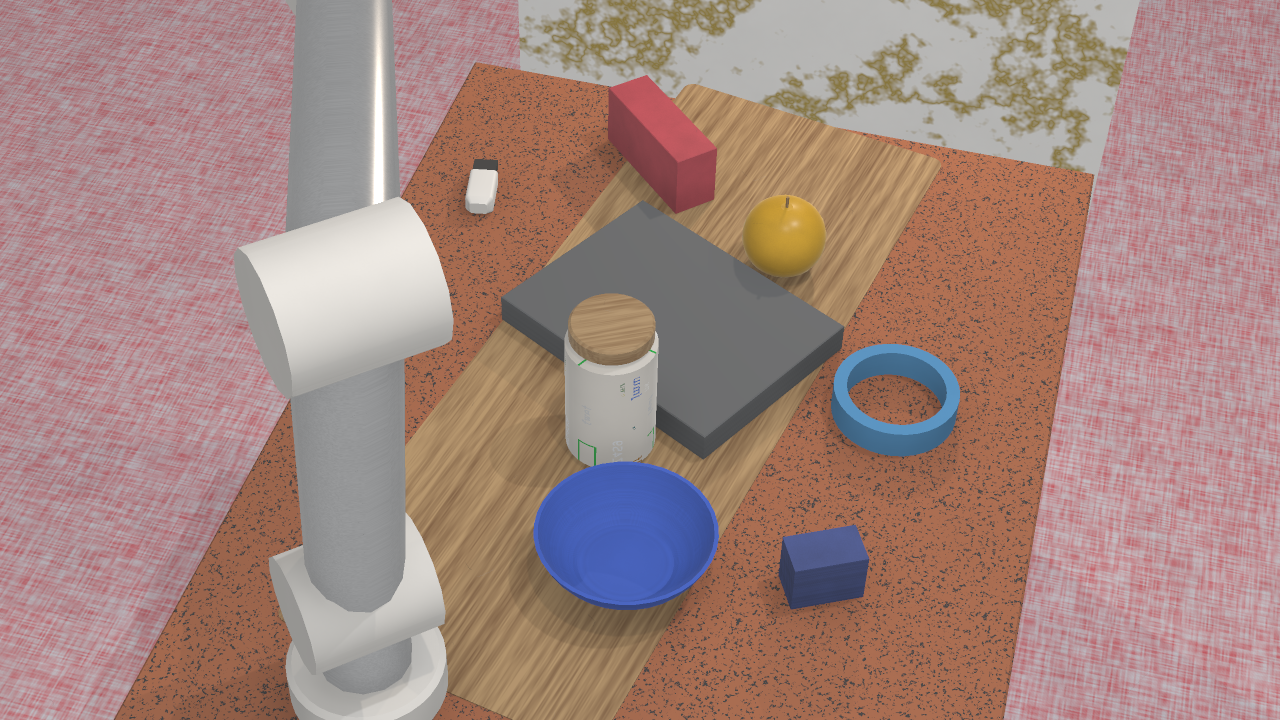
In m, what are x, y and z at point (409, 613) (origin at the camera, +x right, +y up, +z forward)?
(-0.144, -0.158, 1.221)

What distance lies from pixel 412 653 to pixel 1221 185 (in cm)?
184.4

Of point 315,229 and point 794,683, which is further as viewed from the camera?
point 794,683

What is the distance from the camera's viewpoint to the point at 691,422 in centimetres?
145.8

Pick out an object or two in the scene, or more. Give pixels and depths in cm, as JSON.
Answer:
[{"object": "block", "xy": [662, 144], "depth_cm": 163.7}, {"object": "bowl", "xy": [626, 535], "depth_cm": 140.9}]

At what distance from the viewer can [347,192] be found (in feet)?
3.367

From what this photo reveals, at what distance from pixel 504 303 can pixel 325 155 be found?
0.502m

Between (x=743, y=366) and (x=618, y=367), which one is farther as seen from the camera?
(x=743, y=366)

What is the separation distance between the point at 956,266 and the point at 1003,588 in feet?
1.106

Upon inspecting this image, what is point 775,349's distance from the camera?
1514 millimetres

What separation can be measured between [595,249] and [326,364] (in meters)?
0.640

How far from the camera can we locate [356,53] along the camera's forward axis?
1.156 m

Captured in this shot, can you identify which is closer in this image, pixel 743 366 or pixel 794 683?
pixel 794 683

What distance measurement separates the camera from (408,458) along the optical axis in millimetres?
1462

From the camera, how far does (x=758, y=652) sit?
52.93 inches

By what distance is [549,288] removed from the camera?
1.557m

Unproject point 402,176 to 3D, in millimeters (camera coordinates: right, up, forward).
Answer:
(-337, 260, 2773)

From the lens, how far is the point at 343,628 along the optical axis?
1202mm
